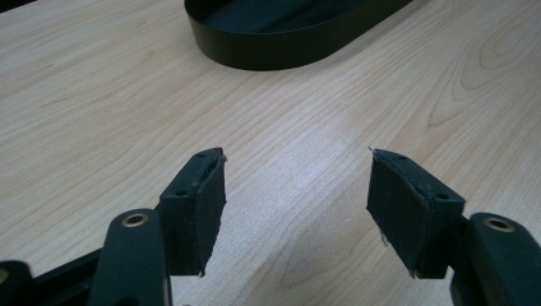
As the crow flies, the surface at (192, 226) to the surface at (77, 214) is 118 millimetres.
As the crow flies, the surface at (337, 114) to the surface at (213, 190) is 118 millimetres.
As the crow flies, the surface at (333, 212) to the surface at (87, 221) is 131 millimetres.
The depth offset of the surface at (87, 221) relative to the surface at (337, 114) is -32 millimetres.
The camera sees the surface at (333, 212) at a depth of 138 millimetres.
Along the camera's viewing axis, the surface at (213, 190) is 86 millimetres out.
